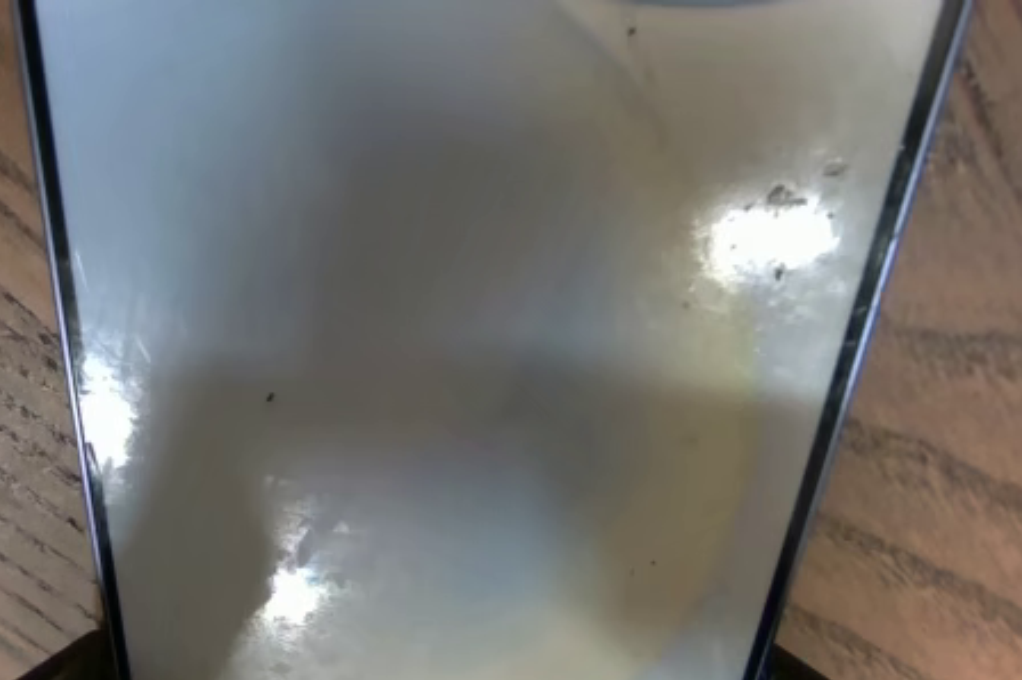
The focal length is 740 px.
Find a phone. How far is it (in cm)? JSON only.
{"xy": [471, 238], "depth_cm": 7.1}
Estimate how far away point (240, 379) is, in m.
0.077
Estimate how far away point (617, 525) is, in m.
0.082
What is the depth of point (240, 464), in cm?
8.0
